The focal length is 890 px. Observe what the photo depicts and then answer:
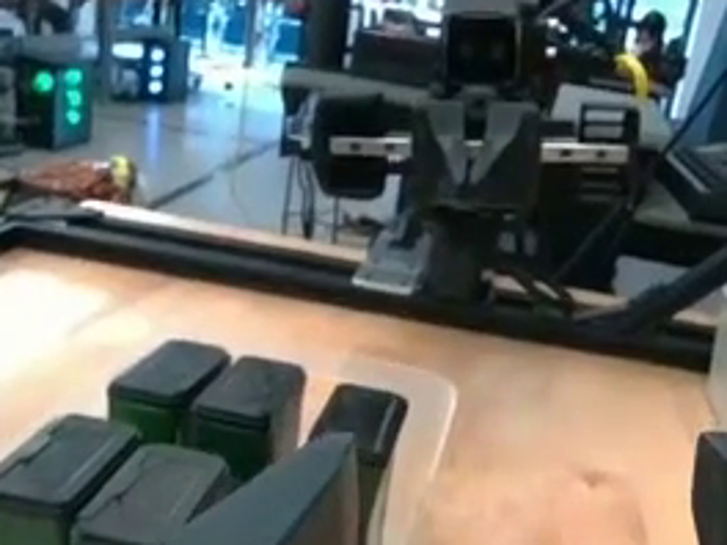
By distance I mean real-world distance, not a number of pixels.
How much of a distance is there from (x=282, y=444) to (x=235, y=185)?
12.324 ft

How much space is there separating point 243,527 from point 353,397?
0.28m

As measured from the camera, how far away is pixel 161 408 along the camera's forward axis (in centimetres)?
34.2

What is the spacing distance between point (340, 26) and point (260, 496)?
3.367 ft

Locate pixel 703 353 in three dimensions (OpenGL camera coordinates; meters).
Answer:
(0.273, -0.065, -0.692)

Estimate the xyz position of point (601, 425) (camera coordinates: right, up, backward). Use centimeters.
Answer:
(15.7, -10.1, -57.2)

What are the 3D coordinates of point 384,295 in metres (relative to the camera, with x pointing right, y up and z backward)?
(0.018, -0.020, -0.727)

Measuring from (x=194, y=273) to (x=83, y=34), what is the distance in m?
4.61

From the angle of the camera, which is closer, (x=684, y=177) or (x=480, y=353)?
(x=480, y=353)

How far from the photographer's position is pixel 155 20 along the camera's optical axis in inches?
198.68

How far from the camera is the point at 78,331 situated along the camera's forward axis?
61.4 centimetres

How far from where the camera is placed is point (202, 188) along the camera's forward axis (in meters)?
3.88

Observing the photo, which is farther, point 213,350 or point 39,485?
point 213,350

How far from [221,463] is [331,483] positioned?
21.2 cm

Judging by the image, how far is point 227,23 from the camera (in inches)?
199.08

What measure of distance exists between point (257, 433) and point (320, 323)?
0.35 meters

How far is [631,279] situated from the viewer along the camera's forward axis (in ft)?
3.34

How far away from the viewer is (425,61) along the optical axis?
3.464 ft

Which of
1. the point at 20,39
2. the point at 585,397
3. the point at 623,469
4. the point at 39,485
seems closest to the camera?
the point at 39,485

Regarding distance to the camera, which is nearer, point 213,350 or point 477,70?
point 213,350

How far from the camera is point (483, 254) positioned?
0.72 meters

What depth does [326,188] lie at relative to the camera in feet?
1.80

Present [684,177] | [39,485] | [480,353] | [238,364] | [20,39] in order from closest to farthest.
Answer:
[39,485]
[238,364]
[480,353]
[684,177]
[20,39]
